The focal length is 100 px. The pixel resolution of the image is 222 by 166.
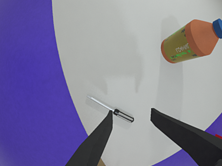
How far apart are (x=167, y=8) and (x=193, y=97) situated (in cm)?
28.5

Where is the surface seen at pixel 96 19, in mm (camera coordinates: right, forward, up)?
(-36, 214, 153)

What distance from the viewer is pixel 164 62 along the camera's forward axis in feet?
0.732

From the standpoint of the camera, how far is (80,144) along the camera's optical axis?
1.036 m

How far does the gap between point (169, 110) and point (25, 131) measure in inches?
67.92

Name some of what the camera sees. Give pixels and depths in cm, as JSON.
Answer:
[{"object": "screwdriver", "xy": [115, 110], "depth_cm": 20.9}, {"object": "bottle", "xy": [193, 40], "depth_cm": 11.4}]

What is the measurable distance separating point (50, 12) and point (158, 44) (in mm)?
1481

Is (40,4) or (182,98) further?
(40,4)

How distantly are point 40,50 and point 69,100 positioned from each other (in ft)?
2.346

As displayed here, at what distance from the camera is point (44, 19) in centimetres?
96.9

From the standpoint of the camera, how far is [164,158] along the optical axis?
0.233 m

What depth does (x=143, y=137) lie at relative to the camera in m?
0.227

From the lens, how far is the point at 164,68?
223 millimetres

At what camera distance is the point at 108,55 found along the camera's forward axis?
21.7 centimetres

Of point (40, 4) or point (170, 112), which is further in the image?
point (40, 4)

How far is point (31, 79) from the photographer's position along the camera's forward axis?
990 mm

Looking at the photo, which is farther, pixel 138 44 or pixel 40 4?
pixel 40 4

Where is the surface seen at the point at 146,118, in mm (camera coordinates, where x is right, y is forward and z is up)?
(84, 225, -86)
